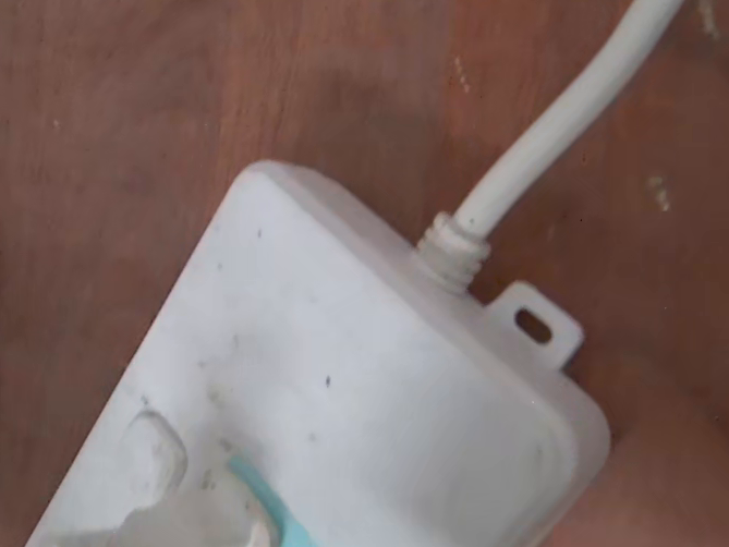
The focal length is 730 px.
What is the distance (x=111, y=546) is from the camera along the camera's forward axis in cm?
11.1

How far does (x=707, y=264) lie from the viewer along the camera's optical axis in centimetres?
13.3

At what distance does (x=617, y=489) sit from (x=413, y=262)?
5.3cm

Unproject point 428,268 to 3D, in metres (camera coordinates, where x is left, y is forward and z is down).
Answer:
(-0.010, 0.132, -0.001)

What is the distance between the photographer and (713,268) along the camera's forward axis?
132 millimetres

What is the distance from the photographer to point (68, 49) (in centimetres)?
21.0

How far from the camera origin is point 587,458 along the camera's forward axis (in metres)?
0.120

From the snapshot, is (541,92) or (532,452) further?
(541,92)

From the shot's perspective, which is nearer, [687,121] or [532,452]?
[532,452]

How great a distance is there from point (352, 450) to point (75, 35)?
0.152 metres

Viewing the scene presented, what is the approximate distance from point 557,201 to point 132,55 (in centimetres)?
12.1

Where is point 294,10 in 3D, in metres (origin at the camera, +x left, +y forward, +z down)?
(0.017, 0.173, -0.057)

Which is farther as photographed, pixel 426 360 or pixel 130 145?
pixel 130 145

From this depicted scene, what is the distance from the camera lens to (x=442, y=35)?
0.513ft

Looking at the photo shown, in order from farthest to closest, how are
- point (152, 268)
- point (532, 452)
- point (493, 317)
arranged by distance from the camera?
point (152, 268) > point (493, 317) > point (532, 452)

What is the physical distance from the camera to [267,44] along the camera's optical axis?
0.580 ft

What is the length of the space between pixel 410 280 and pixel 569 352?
0.032 metres

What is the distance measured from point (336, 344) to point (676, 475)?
62mm

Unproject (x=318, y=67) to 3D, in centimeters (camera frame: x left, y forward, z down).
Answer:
(1.2, 17.0, -4.4)

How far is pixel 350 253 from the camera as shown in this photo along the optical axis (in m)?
0.126

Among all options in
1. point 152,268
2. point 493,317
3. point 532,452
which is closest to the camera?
point 532,452

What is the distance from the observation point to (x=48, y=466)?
8.12 inches

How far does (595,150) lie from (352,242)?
4.9cm
